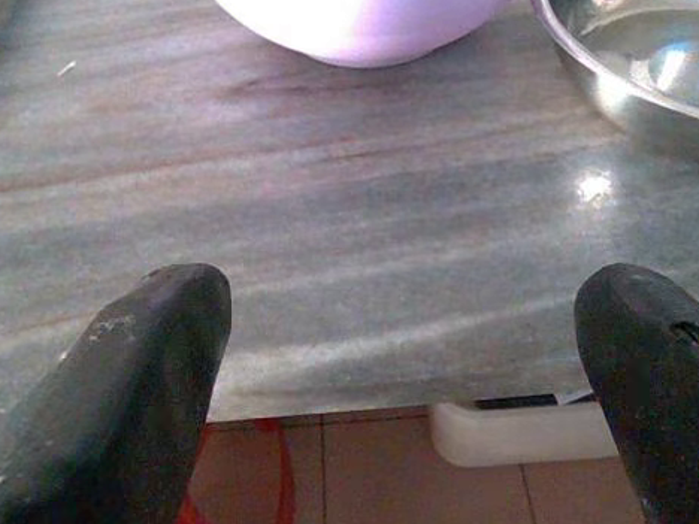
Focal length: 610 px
[request] Taking depth into account, what's the distance between the surface at (x=335, y=438) and the surface at (x=599, y=260)? A rough figure will do.
[reply] I'd say 764 millimetres.
[request] Tell me: the surface at (x=577, y=79) or the surface at (x=335, y=438), which is nearer the camera?
[reply] Pretty sure it's the surface at (x=577, y=79).
[request] What is the distance between the camera and the surface at (x=634, y=320)? A rough figure will do.
[reply] It's 81 millimetres away.
